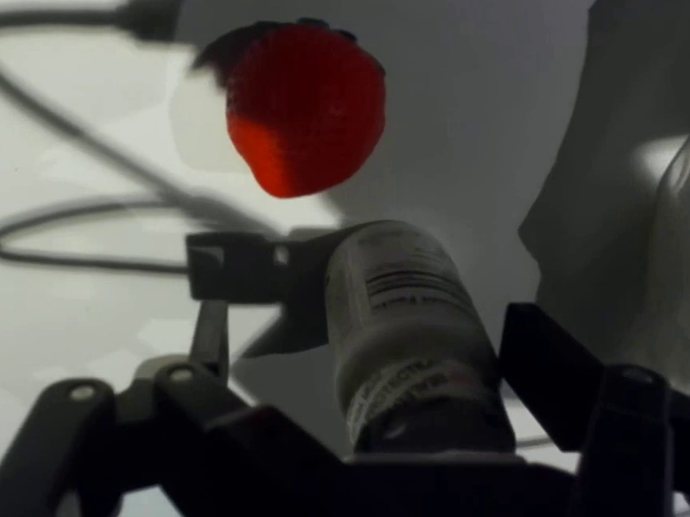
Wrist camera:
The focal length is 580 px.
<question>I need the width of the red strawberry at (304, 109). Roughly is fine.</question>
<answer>About 43 mm.</answer>
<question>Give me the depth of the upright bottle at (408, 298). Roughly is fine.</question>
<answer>172 mm, roughly.</answer>
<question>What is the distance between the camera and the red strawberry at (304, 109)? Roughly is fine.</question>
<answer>I'd say 143 mm.</answer>
